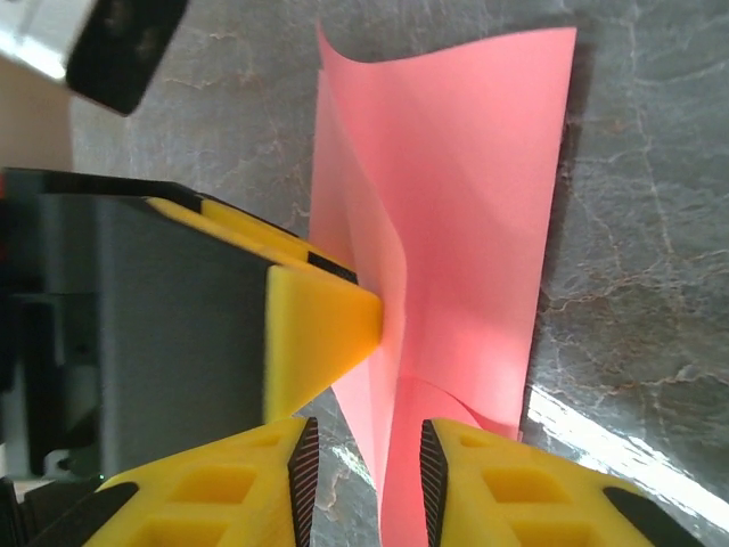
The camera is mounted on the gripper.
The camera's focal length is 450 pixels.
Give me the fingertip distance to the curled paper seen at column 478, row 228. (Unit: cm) 6.2 centimetres.
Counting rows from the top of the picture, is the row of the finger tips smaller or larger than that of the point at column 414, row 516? Smaller.
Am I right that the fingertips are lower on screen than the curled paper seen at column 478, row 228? Yes.
